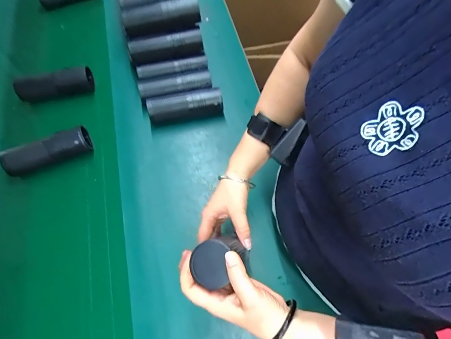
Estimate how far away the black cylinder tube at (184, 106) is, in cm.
62.3
